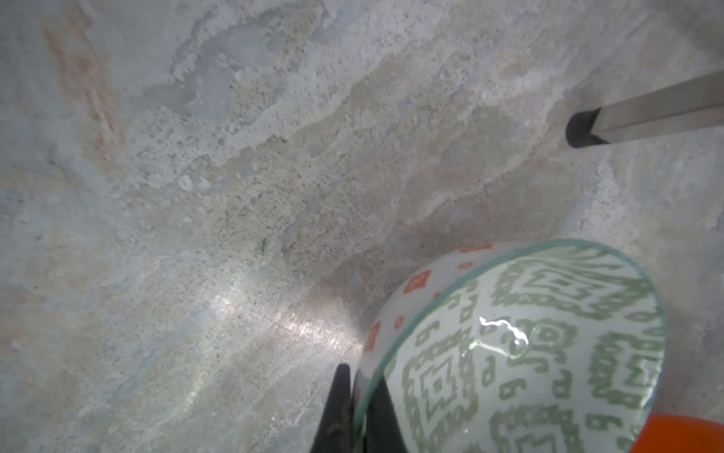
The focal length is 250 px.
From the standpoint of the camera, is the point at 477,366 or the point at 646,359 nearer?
the point at 646,359

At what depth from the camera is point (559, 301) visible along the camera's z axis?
0.107 metres

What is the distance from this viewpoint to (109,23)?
0.318ft

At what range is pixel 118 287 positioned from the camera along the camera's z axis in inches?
4.60

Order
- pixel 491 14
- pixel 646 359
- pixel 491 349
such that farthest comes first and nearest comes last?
pixel 491 349, pixel 491 14, pixel 646 359

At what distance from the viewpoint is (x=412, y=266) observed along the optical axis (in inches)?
5.13

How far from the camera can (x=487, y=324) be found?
13.0cm

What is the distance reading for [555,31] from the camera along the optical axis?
0.378ft

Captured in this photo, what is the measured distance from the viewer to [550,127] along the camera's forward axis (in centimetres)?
12.4

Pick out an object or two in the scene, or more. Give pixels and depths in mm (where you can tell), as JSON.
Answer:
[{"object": "green-white bowl", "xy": [528, 353], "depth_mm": 123}, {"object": "orange bowl", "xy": [681, 435]}]

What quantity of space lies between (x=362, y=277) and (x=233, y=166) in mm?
77

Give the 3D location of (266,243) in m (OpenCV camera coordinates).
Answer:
(-0.043, 0.005, 0.120)

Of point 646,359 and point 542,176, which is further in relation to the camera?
point 542,176

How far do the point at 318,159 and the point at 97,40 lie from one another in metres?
0.092

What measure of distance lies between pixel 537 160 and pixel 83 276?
0.220 m

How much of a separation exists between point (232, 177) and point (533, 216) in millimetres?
149

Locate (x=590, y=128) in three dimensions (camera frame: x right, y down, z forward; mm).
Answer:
(108, -45, 117)

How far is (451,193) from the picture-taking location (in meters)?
0.125
